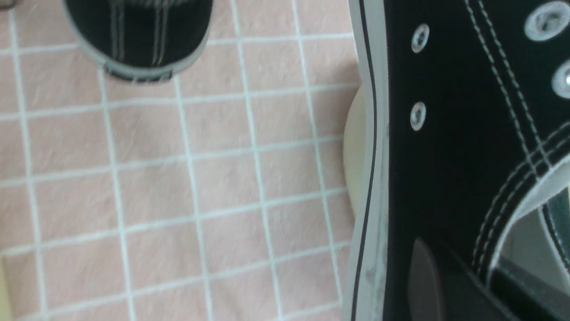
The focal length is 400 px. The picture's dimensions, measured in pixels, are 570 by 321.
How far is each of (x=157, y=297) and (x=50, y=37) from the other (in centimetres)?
18.5

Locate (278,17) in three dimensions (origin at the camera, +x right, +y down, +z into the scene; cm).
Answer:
(-0.7, -11.6, 31.5)

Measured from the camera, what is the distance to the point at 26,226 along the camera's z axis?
0.815ft

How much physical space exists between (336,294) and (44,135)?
0.228 metres

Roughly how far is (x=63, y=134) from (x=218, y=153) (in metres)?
0.100

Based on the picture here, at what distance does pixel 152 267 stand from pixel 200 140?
92 mm

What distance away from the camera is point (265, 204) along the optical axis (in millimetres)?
294

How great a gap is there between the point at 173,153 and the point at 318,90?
0.397ft

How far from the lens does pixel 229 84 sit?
29.7 cm

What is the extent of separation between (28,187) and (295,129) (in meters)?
0.181

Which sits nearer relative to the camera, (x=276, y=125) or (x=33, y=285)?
(x=33, y=285)

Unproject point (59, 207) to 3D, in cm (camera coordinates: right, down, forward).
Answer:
(-14.4, 2.6, 25.5)

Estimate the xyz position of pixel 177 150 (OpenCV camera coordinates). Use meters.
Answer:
(-0.077, -0.010, 0.280)

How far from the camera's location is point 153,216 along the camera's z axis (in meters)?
0.271

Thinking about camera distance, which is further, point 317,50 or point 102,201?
point 317,50

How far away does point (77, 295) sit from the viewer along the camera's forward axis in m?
0.252

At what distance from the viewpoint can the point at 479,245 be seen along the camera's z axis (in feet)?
0.303

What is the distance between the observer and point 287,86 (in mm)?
310

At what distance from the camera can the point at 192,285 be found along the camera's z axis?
273mm

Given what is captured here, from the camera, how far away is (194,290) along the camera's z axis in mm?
273

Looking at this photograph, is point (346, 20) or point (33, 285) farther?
point (346, 20)
